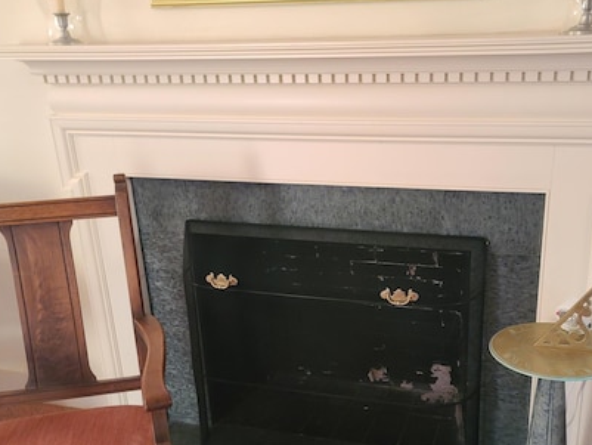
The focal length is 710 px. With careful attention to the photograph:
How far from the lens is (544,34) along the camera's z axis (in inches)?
61.3

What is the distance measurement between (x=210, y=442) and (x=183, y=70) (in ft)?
3.67

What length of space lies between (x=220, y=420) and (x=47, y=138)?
3.28ft

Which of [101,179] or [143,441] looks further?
[101,179]

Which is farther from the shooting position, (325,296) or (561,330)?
(325,296)

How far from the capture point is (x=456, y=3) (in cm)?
166

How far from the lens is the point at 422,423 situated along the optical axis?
2.04 meters

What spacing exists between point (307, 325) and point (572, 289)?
749 millimetres

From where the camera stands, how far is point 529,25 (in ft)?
5.32

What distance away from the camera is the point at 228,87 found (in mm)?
1884

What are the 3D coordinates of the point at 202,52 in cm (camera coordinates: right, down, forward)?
(-22, -41, 177)

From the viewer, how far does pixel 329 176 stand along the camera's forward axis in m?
1.89

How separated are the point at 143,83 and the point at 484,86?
0.90 meters

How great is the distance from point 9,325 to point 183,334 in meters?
0.67

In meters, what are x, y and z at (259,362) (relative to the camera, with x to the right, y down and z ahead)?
(-0.11, 0.43, 2.16)

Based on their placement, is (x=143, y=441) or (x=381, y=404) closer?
(x=143, y=441)

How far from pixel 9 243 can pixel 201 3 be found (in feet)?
2.48

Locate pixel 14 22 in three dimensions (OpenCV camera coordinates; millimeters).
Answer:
(-785, -554, 2103)

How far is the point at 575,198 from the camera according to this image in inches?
66.4

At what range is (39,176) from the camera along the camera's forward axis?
225 centimetres

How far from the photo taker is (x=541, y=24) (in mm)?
1615
